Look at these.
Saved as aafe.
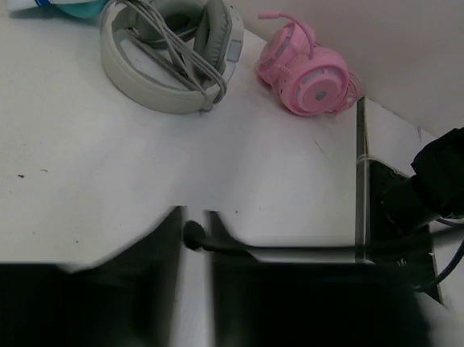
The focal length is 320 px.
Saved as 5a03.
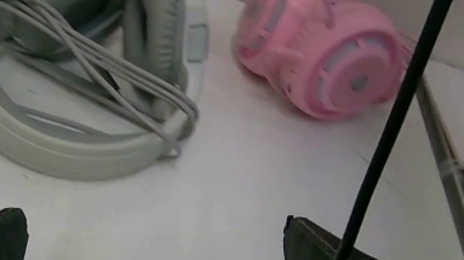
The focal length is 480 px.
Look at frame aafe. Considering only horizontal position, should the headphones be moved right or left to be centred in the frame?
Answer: left
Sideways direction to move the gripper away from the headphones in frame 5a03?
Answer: left
